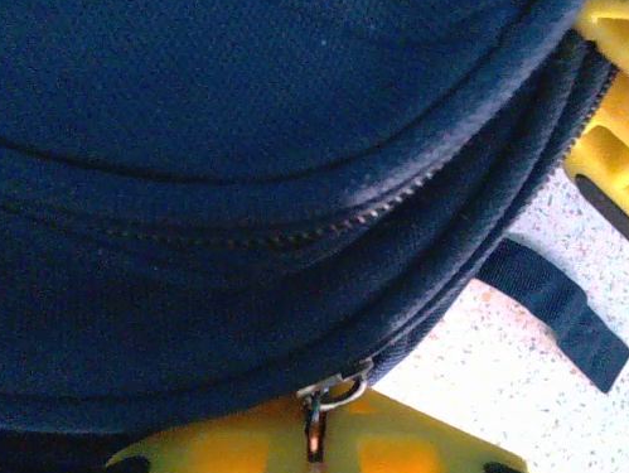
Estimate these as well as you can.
From the lens, the point at (76,448) is about 8 centimeters away.
By my estimate, the point at (518,199) is 8 centimeters from the camera.
Measured from the camera, the point at (445,394) is 20 centimeters away.
Looking through the camera, the point at (358,143) is about 6 centimeters away.
The range offset of the point at (618,257) beyond the point at (431,215) is 16 centimeters.
The point at (330,408) has a depth from the camera of 8 centimeters.
The point at (445,394) lies at a distance from the point at (330,408) of about 14 centimeters.
